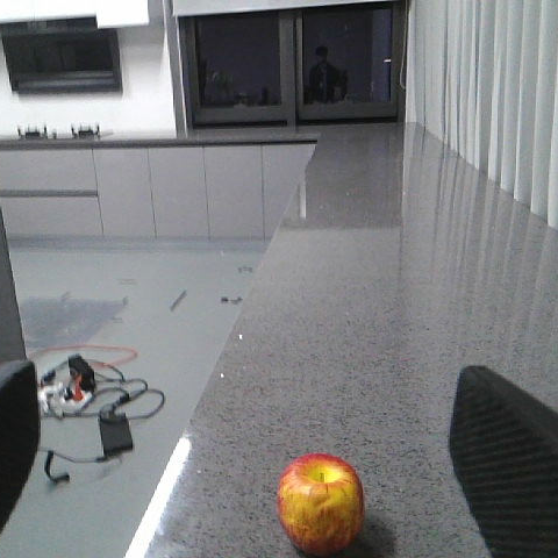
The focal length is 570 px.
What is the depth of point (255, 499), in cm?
55.0
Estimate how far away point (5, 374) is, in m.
0.111
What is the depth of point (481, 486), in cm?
10.8
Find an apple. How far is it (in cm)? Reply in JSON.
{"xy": [320, 491], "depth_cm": 46.7}
